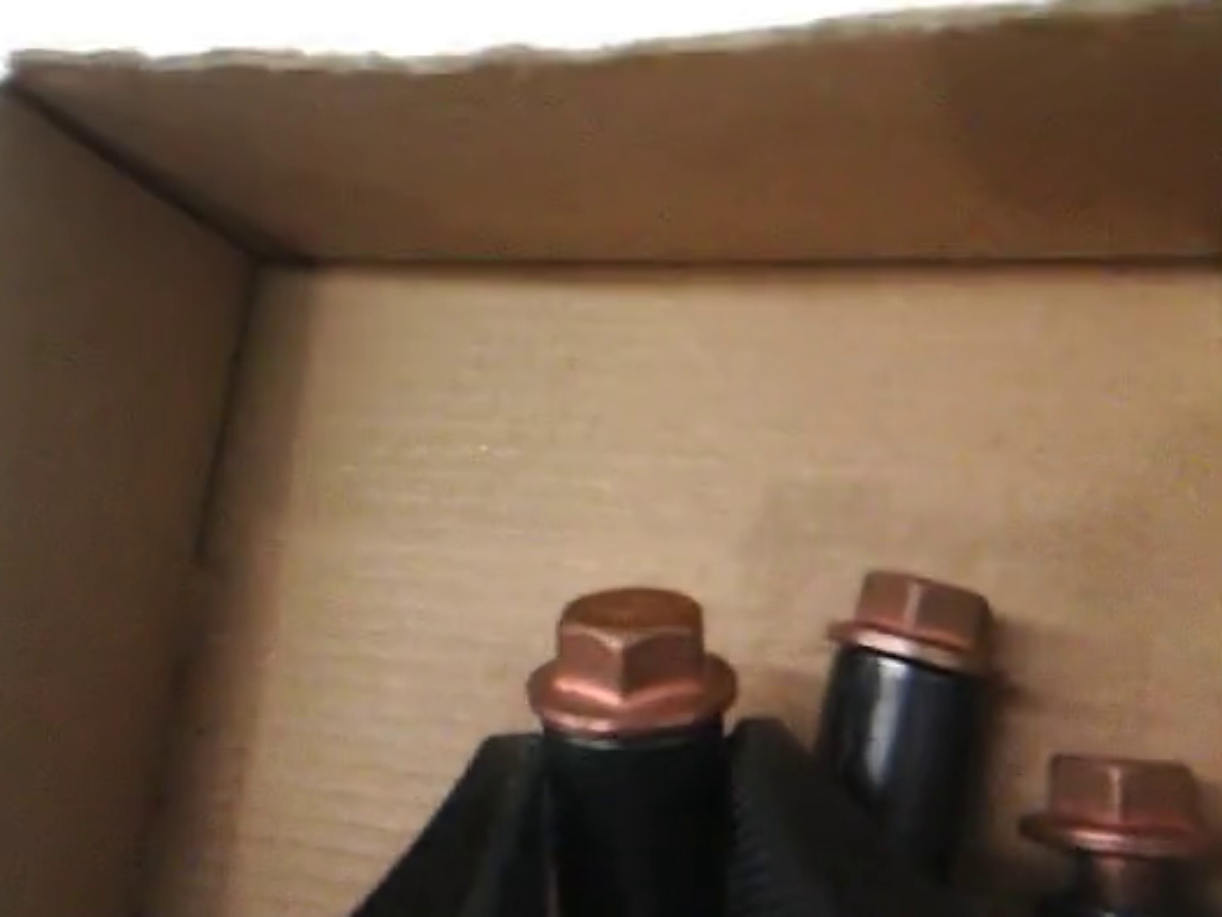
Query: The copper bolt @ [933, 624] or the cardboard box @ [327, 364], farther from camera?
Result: The cardboard box
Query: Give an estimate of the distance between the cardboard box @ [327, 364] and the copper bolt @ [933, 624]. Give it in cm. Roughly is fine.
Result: About 10 cm
